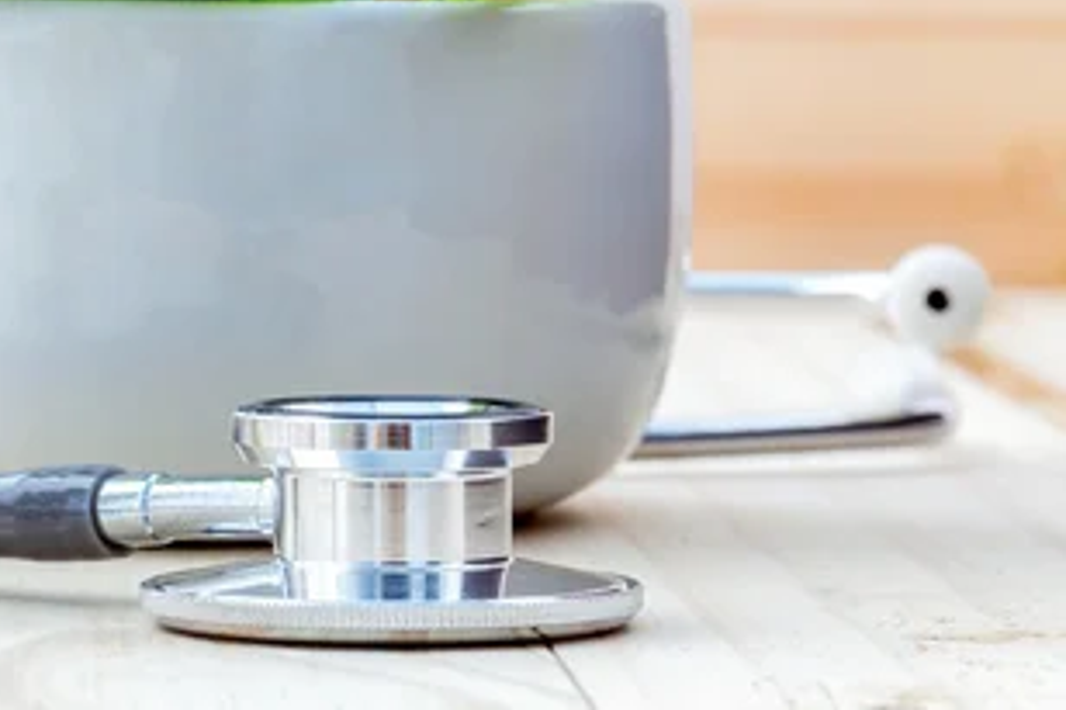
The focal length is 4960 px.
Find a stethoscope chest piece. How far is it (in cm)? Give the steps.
Location: (392, 535)
Edges: (147, 580), (638, 583)
Apparent span = √((638 − 147)² + (583 − 580)²) = 491 px
Actual span ≈ 4.4 cm
Depth = focal length × actual span ÷ apparent span = 4960 × 4.4 ÷ 491 = 44.4 cm
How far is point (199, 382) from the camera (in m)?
0.502
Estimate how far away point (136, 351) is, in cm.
50.3
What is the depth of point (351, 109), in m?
0.501
